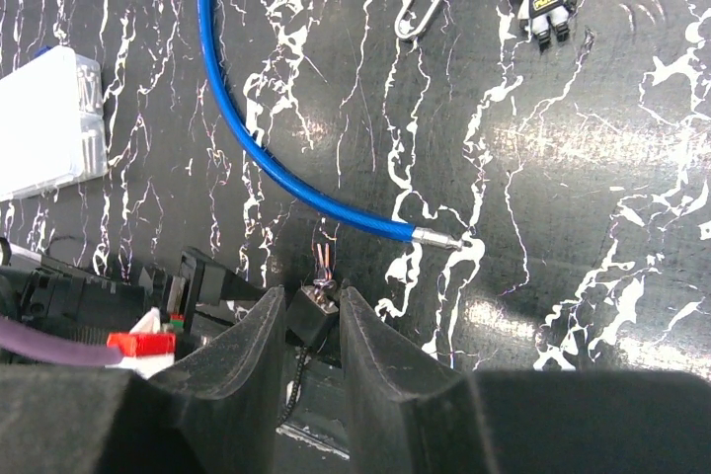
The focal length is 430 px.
Looking down the gripper's axis, the fingertips are behind the small figure keychain located at (538, 20) by 167 millimeters.
The lateral offset of the small figure keychain located at (538, 20) from the gripper fingertips is 136 millimeters to the right.
